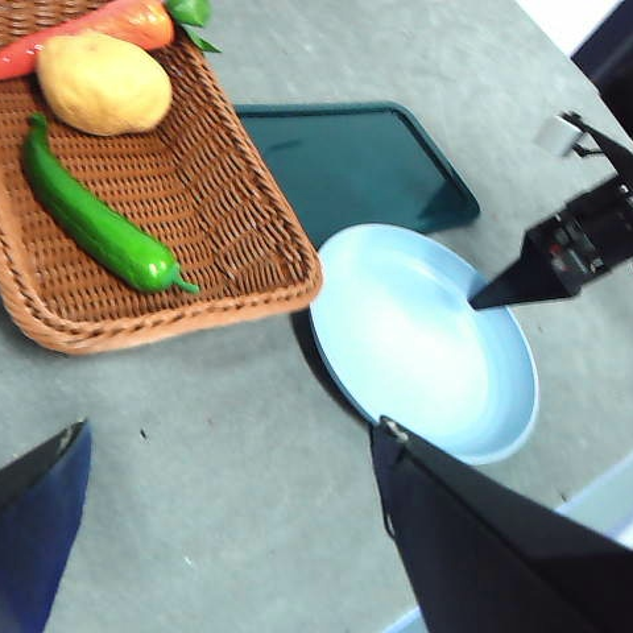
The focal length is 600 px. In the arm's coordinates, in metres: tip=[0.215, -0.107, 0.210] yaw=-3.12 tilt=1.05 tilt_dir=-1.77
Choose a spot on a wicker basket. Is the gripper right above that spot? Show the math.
Wicker basket: at (257, 212)
Spot straight below the gripper: (84, 617)
Offset right in the image ~ 0.075 m
Offset up in the image ~ 0.248 m
Image right, in the arm's axes = (cos(yaw), sin(yaw)) = (cos(-3.12), sin(-3.12)) = (-1.000, -0.022)
Image up, in the arm's axes = (-sin(yaw), cos(yaw)) = (0.022, -1.000)
Move = offset right * image right + offset up * image up = 0.075 * (-1.000, -0.022) + 0.248 * (0.022, -1.000) = (-0.070, -0.250) m
Goal = tip + move = (0.215, -0.107) + (-0.070, -0.250) = (0.145, -0.357) m
Distance to move = sqrt((-0.070)**2 + (-0.250)**2) = 0.260 m
Lined up (within 0.02 m)? 0.260 >= 0.02, so no
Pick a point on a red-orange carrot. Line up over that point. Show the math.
Red-orange carrot: at (128, 23)
Spot straight below the gripper: (84, 617)
Offset right in the image ~ -0.035 m (as if seen from straight overhead; perspective puts the point's pixel right of the landing spot)
Offset up in the image ~ 0.363 m
Image right, in the arm's axes = (cos(yaw), sin(yaw)) = (cos(-3.12), sin(-3.12)) = (-1.000, -0.022)
Image up, in the arm's axes = (-sin(yaw), cos(yaw)) = (0.022, -1.000)
Move = offset right * image right + offset up * image up = -0.035 * (-1.000, -0.022) + 0.363 * (0.022, -1.000) = (0.043, -0.362) m
Goal = tip + move = (0.215, -0.107) + (0.043, -0.362) = (0.258, -0.469) m
Distance to move = sqrt(0.043**2 + (-0.362)**2) = 0.365 m
Already lined up (within 0.02 m)? 0.365 >= 0.02, so no
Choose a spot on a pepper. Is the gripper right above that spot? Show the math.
Pepper: at (95, 224)
Spot straight below the gripper: (84, 617)
Offset right in the image ~ -0.031 m
Offset up in the image ~ 0.203 m
Image right, in the arm's axes = (cos(yaw), sin(yaw)) = (cos(-3.12), sin(-3.12)) = (-1.000, -0.022)
Image up, in the arm's axes = (-sin(yaw), cos(yaw)) = (0.022, -1.000)
Move = offset right * image right + offset up * image up = -0.031 * (-1.000, -0.022) + 0.203 * (0.022, -1.000) = (0.035, -0.202) m
Goal = tip + move = (0.215, -0.107) + (0.035, -0.202) = (0.250, -0.309) m
Distance to move = sqrt(0.035**2 + (-0.202)**2) = 0.205 m
Lined up (within 0.02 m)? 0.205 >= 0.02, so no
